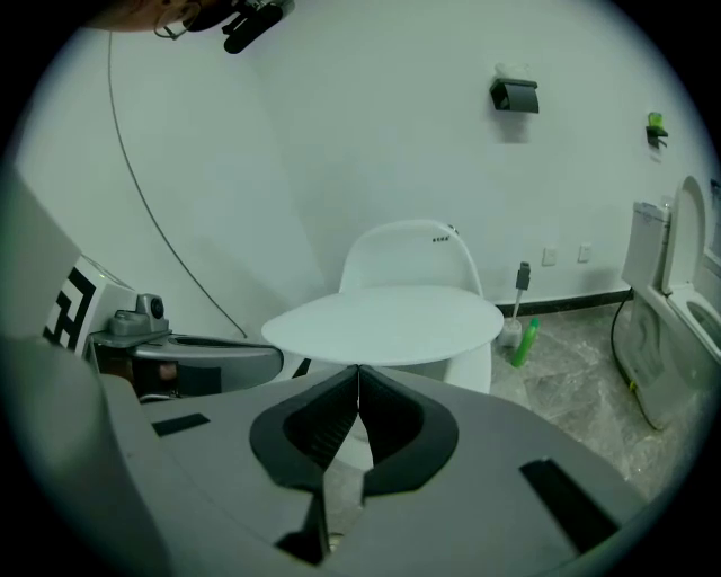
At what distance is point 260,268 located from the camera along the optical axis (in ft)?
2.148

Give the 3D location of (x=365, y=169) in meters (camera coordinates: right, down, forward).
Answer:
(0.020, -0.522, 0.688)

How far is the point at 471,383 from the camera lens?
0.778ft

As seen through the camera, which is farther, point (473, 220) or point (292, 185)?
point (292, 185)

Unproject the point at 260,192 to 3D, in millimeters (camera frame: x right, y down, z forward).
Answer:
(-455, -420, 653)

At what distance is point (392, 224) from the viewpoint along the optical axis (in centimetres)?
50.2

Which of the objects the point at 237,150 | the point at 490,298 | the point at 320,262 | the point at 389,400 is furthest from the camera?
the point at 320,262

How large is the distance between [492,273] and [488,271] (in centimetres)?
2.8

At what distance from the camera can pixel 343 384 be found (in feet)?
0.271

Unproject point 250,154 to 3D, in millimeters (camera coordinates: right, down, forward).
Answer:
(-500, -588, 580)

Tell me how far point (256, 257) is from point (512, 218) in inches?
43.95

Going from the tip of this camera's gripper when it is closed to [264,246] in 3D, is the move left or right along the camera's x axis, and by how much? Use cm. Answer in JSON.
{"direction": "left", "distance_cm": 41.6}

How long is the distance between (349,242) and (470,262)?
24.62 inches

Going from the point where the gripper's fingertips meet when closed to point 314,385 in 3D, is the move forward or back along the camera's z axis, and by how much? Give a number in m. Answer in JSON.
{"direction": "back", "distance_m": 0.034}

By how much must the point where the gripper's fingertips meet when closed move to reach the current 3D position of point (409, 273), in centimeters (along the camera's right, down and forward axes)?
(15.3, -8.7, 39.4)

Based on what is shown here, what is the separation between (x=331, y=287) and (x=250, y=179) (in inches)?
29.46

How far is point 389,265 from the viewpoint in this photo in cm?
52.0

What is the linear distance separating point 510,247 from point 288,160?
1197mm

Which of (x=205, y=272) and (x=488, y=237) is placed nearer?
(x=205, y=272)

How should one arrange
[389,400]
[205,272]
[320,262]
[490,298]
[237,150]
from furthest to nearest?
[320,262] > [490,298] > [237,150] > [205,272] > [389,400]

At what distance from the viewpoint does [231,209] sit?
528 millimetres

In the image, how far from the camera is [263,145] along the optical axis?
63.5cm

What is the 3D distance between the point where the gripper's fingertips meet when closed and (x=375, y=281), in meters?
0.439

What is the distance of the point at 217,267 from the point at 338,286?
686 millimetres

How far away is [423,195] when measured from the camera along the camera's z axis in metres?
0.671

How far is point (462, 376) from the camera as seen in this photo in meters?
0.250

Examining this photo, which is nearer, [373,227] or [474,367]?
[474,367]
